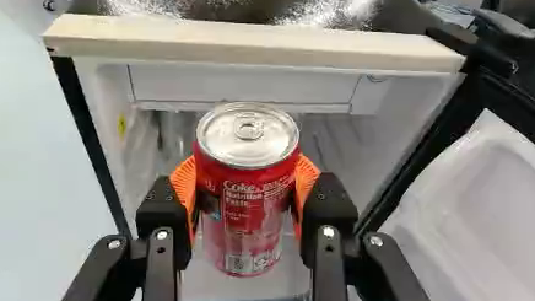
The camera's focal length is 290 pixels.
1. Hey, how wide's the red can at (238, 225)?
approx. 4.7cm
